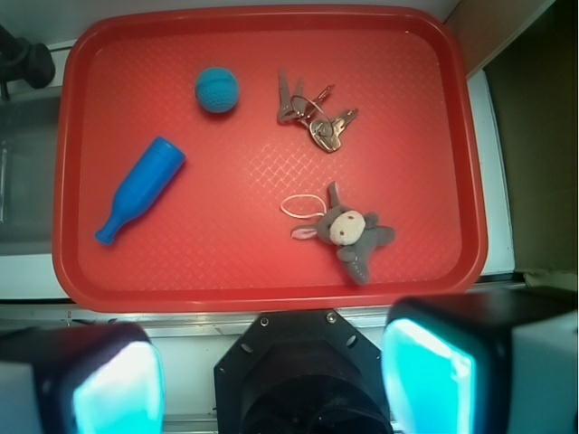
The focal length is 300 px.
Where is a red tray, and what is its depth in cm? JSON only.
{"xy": [261, 294], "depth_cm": 27.0}
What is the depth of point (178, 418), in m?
0.27
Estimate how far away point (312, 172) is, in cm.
28.8
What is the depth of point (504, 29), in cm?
22.5
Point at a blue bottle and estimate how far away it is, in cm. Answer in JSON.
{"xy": [141, 190], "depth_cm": 25.7}
